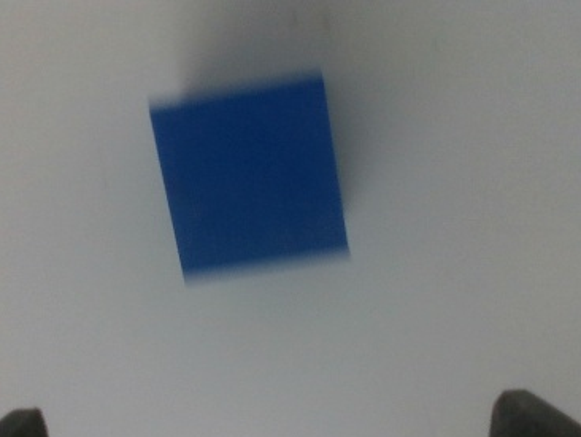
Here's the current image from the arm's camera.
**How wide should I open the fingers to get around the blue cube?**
The blue cube: about 4.7cm.

